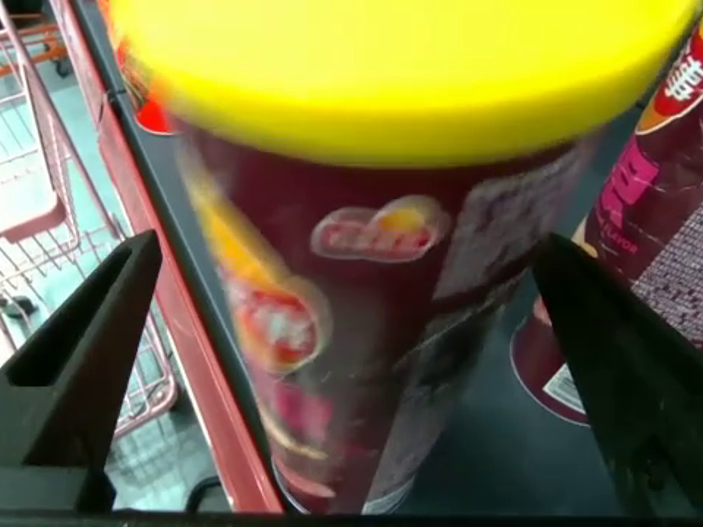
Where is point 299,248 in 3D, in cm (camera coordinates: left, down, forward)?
(0.8, -0.2, 6.8)

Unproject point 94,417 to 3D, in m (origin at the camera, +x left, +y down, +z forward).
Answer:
(0.048, 0.029, 0.085)

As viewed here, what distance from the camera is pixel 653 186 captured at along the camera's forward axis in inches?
6.07

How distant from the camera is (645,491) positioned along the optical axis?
0.084 metres

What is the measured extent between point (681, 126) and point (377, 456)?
0.407ft

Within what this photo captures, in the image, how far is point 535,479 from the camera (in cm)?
22.1

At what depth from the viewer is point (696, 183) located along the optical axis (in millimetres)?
145

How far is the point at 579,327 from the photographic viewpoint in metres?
0.106

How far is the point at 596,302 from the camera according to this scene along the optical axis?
101mm

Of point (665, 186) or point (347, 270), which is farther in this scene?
point (665, 186)

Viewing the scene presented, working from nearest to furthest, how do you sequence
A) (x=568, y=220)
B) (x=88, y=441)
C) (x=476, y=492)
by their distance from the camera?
(x=88, y=441) < (x=476, y=492) < (x=568, y=220)

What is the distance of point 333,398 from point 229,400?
153 millimetres

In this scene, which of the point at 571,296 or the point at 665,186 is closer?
the point at 571,296

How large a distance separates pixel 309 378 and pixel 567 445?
17.8 centimetres

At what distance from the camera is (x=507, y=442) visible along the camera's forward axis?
0.756 feet

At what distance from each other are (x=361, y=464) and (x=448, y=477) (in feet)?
0.342

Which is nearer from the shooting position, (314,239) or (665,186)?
(314,239)

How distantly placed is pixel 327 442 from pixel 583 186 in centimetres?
29.7

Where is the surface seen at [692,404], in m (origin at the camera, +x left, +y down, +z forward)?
(-0.052, 0.022, 0.079)

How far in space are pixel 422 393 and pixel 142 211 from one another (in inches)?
11.07

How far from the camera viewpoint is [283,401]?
0.115 meters

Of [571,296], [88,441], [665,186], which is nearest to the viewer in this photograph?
[88,441]

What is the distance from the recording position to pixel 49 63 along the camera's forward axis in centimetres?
194.5
